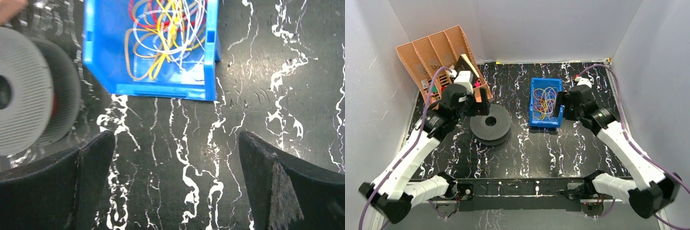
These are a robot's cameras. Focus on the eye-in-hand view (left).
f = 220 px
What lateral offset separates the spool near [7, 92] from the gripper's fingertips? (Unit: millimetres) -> left by 277
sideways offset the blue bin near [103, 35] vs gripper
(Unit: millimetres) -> left by 93
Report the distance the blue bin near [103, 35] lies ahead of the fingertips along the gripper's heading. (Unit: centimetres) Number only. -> 16.4
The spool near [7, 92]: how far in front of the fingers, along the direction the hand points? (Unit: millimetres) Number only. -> 169
